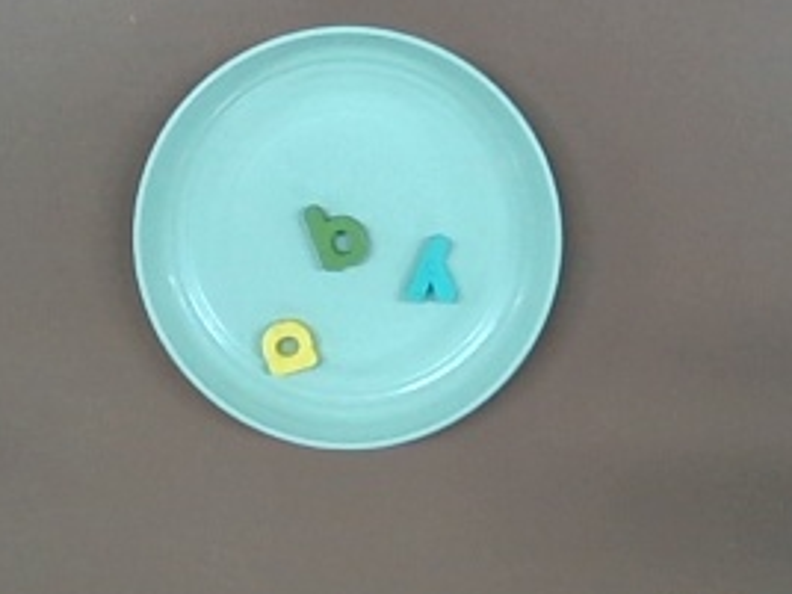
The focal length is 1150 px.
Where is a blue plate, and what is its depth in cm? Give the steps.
Pixel: (350, 196)
Edges: (134, 237), (560, 237)
Apparent size = 560 - 134 = 426 px
Physical size ≈ 19.8 cm
Depth = focal length · physical size / apparent size = 1150 · 19.8 / 426 = 53.5 cm
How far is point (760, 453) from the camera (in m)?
0.567
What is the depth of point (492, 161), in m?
0.540
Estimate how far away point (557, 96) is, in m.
0.545
